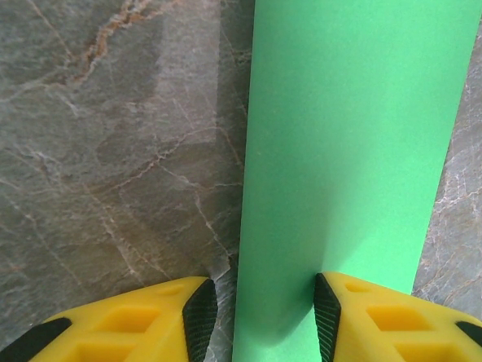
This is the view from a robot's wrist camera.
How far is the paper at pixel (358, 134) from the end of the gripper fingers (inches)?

My estimate: 2.1 inches.

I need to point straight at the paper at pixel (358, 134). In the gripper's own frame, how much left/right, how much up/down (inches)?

It's 1.1 inches to the right and 1.6 inches up.

